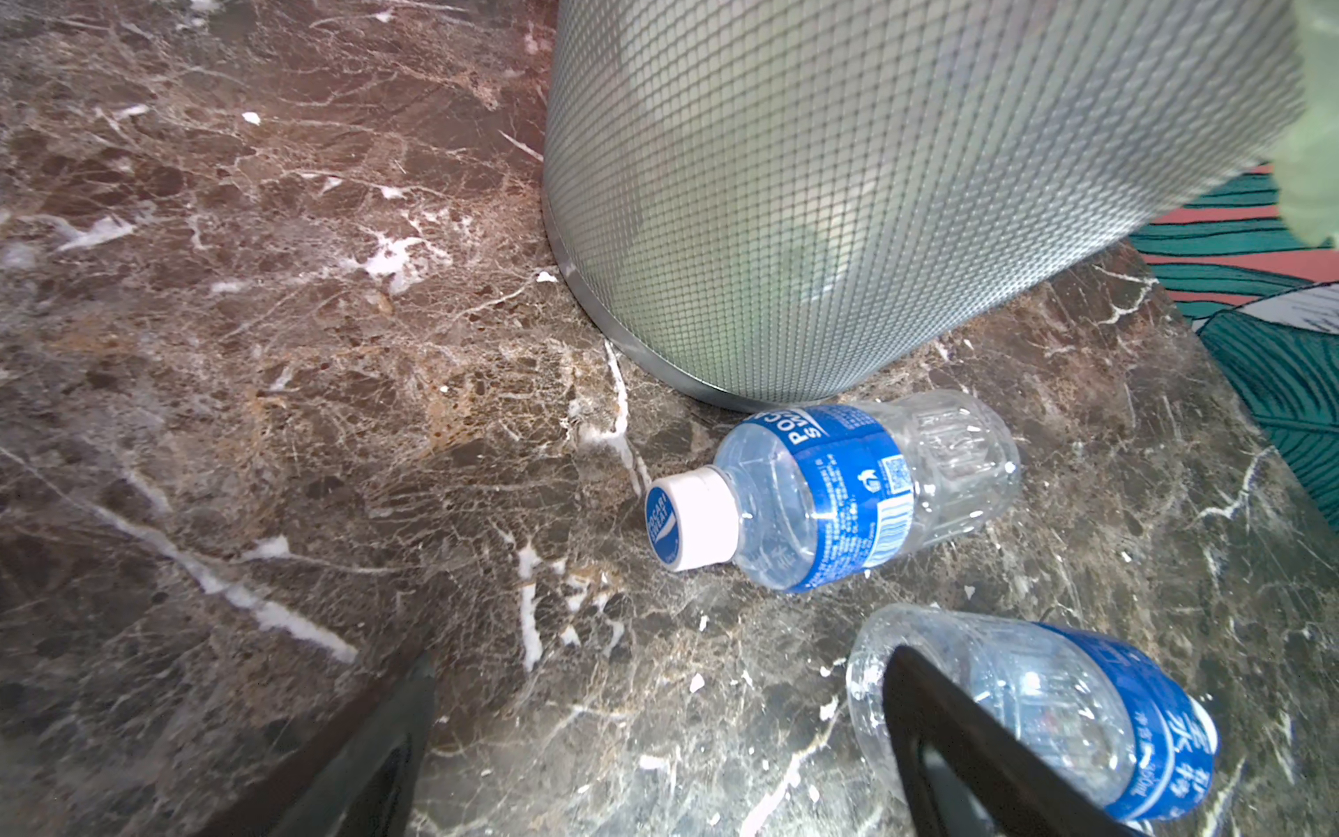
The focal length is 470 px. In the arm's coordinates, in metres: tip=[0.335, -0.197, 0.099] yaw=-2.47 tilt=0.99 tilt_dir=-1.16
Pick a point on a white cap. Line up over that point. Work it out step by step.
White cap: at (690, 501)
Going straight down, the gripper lands at: (564, 670)
Offset right in the picture: about 0.027 m
Offset up in the picture: about 0.046 m
Picture right, in the arm's axes = (cos(yaw), sin(yaw)) = (cos(-2.47), sin(-2.47)) = (-0.783, -0.622)
Picture up, in the arm's axes = (-sin(yaw), cos(yaw)) = (0.622, -0.783)
Move = offset right * picture right + offset up * picture up = 0.027 * (-0.783, -0.622) + 0.046 * (0.622, -0.783) = (0.007, -0.053) m
New position = tip + move = (0.335, -0.197) + (0.007, -0.053) = (0.342, -0.250) m
Length of the move = sqrt(0.007^2 + (-0.053)^2) = 0.053 m
Lined up to begin with (within 0.02 m)? 0.053 >= 0.02, so no
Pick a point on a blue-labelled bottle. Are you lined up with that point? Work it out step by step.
Blue-labelled bottle: at (834, 486)
Going straight down, the gripper lands at: (564, 670)
Offset right in the picture: about 0.073 m
Offset up in the picture: about 0.050 m
Picture right, in the arm's axes = (cos(yaw), sin(yaw)) = (cos(-2.47), sin(-2.47)) = (-0.783, -0.622)
Picture up, in the arm's axes = (-sin(yaw), cos(yaw)) = (0.622, -0.783)
Move = offset right * picture right + offset up * picture up = 0.073 * (-0.783, -0.622) + 0.050 * (0.622, -0.783) = (-0.026, -0.085) m
New position = tip + move = (0.335, -0.197) + (-0.026, -0.085) = (0.309, -0.282) m
Length of the move = sqrt((-0.026)^2 + (-0.085)^2) = 0.089 m
Lined up (within 0.02 m)? 0.089 >= 0.02, so no
